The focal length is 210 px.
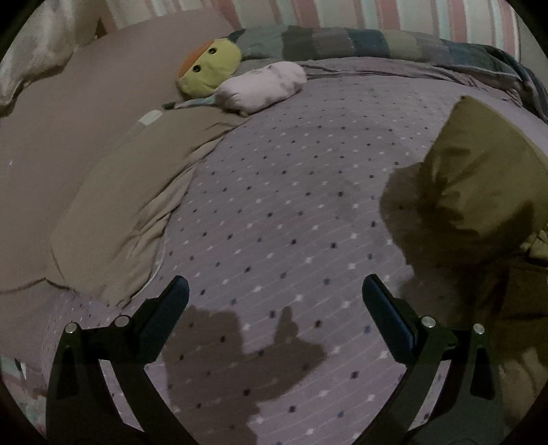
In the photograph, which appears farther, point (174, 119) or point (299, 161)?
point (174, 119)

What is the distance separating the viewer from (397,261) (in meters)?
0.218

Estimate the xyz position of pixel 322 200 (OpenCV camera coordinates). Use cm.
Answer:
(7.1, -2.9, 31.0)

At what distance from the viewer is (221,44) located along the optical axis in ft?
2.126

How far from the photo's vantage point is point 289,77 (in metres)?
0.573

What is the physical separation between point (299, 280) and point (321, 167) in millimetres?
211

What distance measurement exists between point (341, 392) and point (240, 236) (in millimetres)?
242

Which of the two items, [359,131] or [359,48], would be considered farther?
[359,48]

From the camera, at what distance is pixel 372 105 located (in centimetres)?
47.8

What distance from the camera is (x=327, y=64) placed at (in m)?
0.678

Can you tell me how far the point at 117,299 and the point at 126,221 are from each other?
6.21 inches

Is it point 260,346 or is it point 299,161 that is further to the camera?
point 299,161

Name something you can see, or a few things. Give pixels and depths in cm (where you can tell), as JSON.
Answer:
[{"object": "bare bedspread", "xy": [274, 191], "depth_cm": 34.9}, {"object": "beige duvet", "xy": [102, 205], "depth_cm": 36.8}, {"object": "patchwork blanket", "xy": [342, 42]}, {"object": "yellow plush toy", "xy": [209, 68], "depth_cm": 66.6}, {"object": "pink cushion", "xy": [263, 85], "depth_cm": 55.4}, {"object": "garment", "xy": [472, 191]}]

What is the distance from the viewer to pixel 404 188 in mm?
282

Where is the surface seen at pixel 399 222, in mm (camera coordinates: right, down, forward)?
(167, 3, 249)

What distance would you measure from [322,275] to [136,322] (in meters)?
0.207

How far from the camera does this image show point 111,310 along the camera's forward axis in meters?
0.241

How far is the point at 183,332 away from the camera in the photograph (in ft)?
0.730
